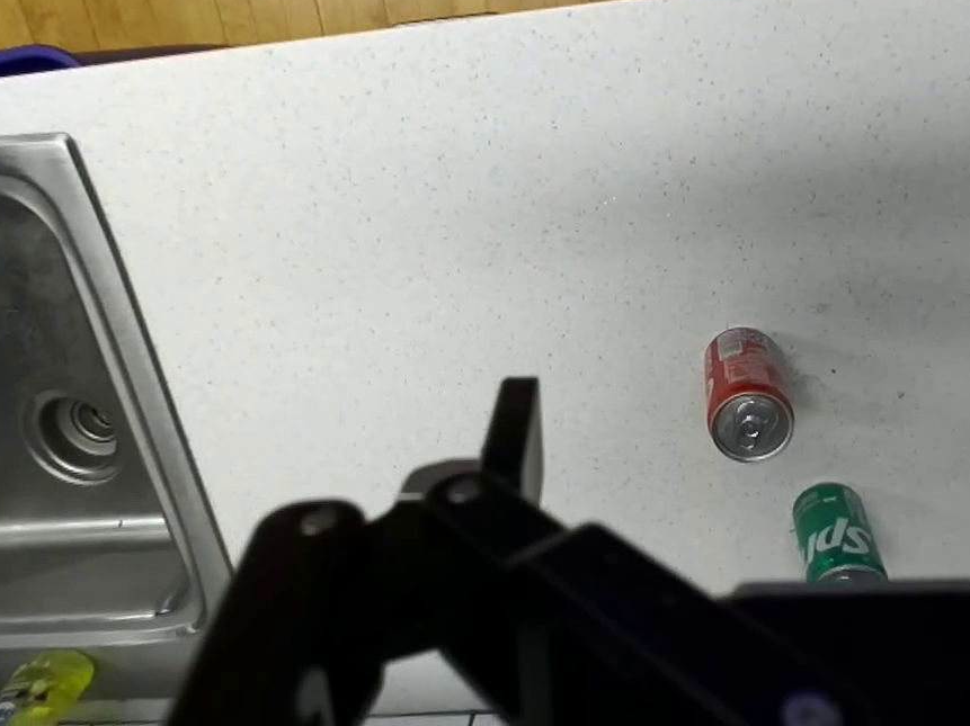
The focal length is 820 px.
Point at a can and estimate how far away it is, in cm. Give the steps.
Position in the image: (752, 412)
Edge pixels: (707, 404), (782, 385)
Apparent size = √((782 - 707)² + (404 - 385)²) = 77 px
Actual size ≈ 5.1 cm
Distance = focal length × actual size / apparent size = 820 × 5.1 / 77 = 54.3 cm
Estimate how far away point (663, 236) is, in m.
0.601
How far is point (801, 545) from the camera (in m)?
0.636
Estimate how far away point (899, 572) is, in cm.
70.0
